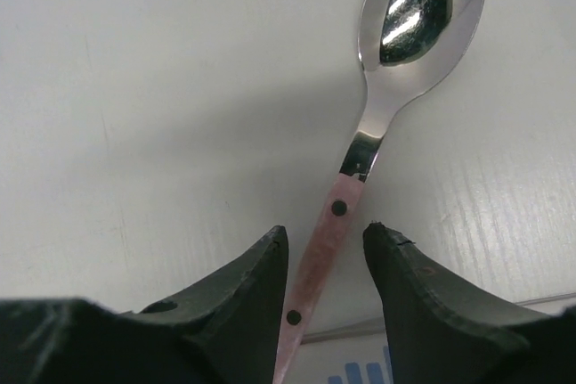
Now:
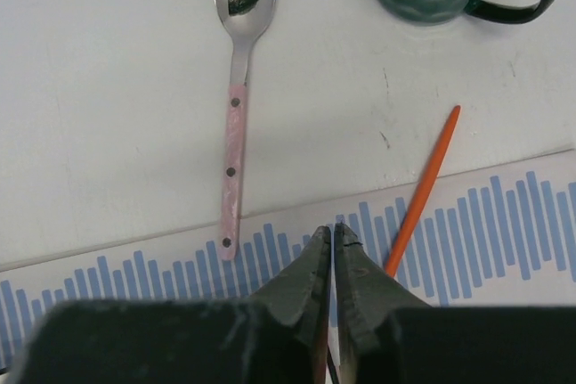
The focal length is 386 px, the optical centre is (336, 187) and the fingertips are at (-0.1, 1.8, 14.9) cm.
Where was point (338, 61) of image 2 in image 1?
out of view
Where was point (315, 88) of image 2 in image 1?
[533, 94]
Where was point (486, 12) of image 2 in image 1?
out of view
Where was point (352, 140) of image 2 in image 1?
out of view
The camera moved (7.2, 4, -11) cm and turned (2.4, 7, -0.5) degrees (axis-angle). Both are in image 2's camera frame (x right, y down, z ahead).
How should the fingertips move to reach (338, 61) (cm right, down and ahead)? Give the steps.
Same point in image 1: out of view, so can't triangulate
Depth ~ 26.6 cm
Right of the camera = (x - centre x) * depth / focal length = (338 - 336) * 26.6 / 386 = 0.1 cm
Down from the camera = (y - centre y) * depth / focal length = (61 - 187) * 26.6 / 386 = -8.7 cm
Offset = (right, down, depth) - fingertips = (0.1, -8.7, 26.6) - (-0.1, 1.8, 14.9) = (0.2, -10.5, 11.7) cm
Between the fingers? no
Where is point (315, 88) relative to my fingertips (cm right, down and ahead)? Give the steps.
Same point in image 1: (533, 94)
Lens distortion: small
Corrected for the turn = (533, 94) rotated by (-2.4, -7, 0.5) degrees = (476, 117)
Shift in x = 476 - 315 = 161 px
Pixels from centre = 476 - 336 = 140 px
Depth = (focal length * move right - pixels from centre * move ahead) / shift = (386 * 7.2 - 140 * (-11)) / 161 = (2779.2 - (-1540)) / 161 = 4319.2 / 161 = 26.8 cm
Right of the camera = (x - centre x) * depth / focal length = (315 - 336) * 26.8 / 386 = -1.5 cm
Down from the camera = (y - centre y) * depth / focal length = (88 - 187) * 26.8 / 386 = -6.9 cm
Offset = (right, down, depth) - fingertips = (-1.5, -6.9, 26.8) - (-0.1, 1.8, 14.9) = (-1.4, -8.7, 11.9) cm
Between the fingers? no
